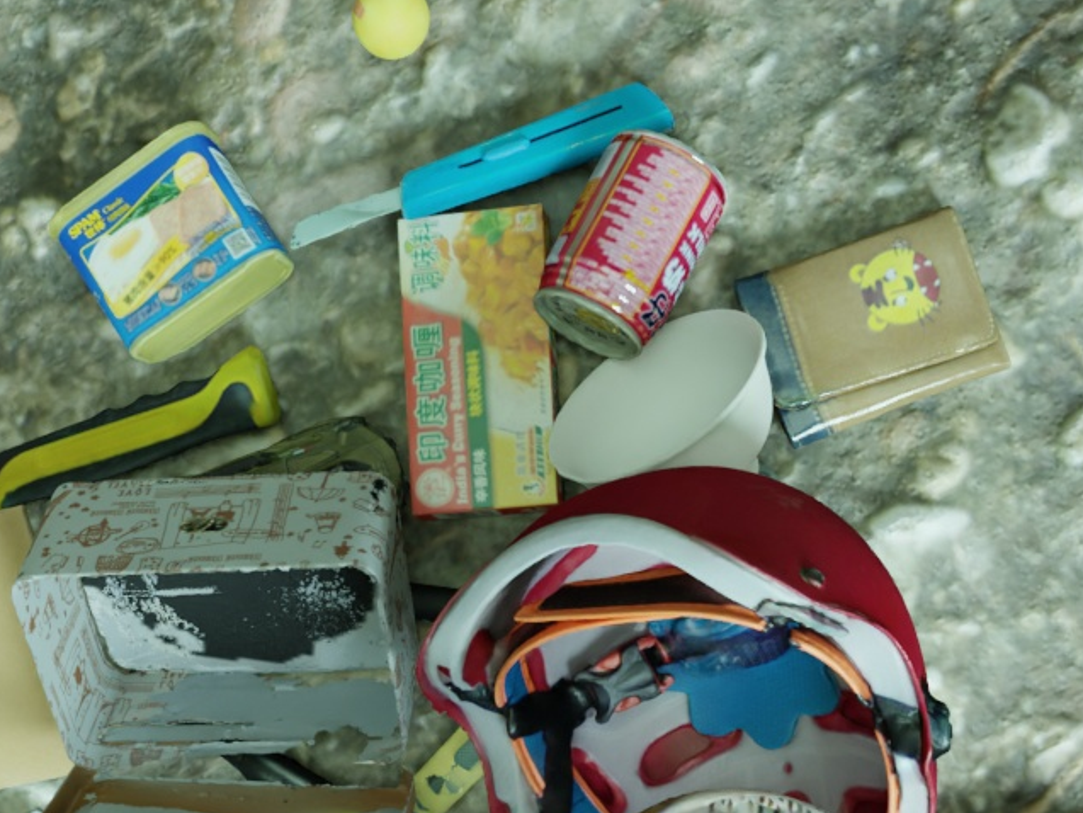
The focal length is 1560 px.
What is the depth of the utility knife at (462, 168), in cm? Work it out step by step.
Edge pixels: (293, 248), (663, 101)
Real size parallel to the image plane ≈ 20.3 cm
Apparent size = √((663 − 293)² + (248 − 101)²) = 398 px
Distance = focal length × real size / apparent size = 1560 × 20.3 / 398 = 79.6 cm
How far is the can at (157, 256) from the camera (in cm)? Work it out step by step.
Edge pixels: (121, 163), (227, 323)
Real size parallel to the image plane ≈ 10.1 cm
Apparent size = √((227 − 121)² + (323 − 163)²) = 192 px
Distance = focal length × real size / apparent size = 1560 × 10.1 / 192 = 82.1 cm
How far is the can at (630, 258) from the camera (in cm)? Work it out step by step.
Edge pixels: (681, 143), (574, 344)
Real size parallel to the image plane ≈ 11.2 cm
Apparent size = √((681 − 574)² + (344 − 143)²) = 228 px
Distance = focal length × real size / apparent size = 1560 × 11.2 / 228 = 76.6 cm
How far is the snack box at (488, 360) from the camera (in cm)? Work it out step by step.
Edge pixels: (470, 209), (486, 512)
Real size parallel to the image plane ≈ 15.6 cm
Apparent size = √((486 − 470)² + (512 − 209)²) = 303 px
Distance = focal length × real size / apparent size = 1560 × 15.6 / 303 = 80.3 cm
